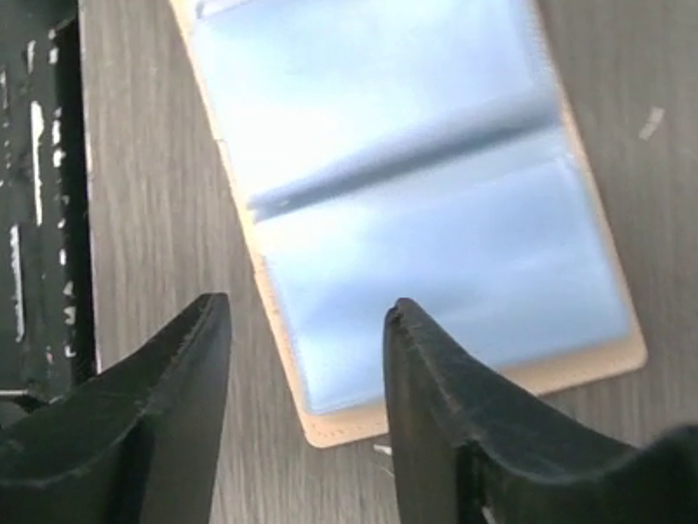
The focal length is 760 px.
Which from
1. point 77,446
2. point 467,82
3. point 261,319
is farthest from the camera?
point 261,319

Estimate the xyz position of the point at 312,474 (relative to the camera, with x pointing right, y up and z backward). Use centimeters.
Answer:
(-1.2, -6.7, -24.0)

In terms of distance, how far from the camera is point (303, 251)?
0.225m

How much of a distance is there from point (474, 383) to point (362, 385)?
0.408 feet

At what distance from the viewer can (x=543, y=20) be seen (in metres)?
0.218

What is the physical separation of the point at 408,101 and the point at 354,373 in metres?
0.080

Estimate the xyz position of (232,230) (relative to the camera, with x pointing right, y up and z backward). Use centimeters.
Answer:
(-3.7, 1.0, -23.9)

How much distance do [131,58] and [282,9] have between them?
56 millimetres

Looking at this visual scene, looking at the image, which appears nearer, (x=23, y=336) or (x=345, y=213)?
(x=345, y=213)

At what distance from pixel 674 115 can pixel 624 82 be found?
1.7 centimetres

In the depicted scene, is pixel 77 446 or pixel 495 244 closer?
pixel 77 446

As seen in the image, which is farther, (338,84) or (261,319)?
(261,319)

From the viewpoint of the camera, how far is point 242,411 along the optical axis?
0.794ft

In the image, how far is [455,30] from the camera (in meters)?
0.210

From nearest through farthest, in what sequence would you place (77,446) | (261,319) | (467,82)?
1. (77,446)
2. (467,82)
3. (261,319)

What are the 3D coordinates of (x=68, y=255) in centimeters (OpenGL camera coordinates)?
(-9.4, 0.2, -24.8)

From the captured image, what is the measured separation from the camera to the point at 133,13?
0.781 ft

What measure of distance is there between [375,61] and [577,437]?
15.4 centimetres

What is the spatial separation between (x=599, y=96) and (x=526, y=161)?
2.9 centimetres

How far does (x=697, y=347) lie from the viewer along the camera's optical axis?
0.219 m

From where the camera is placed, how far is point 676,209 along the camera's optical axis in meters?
0.217

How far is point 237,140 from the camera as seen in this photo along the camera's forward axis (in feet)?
0.743

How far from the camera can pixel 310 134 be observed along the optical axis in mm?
221
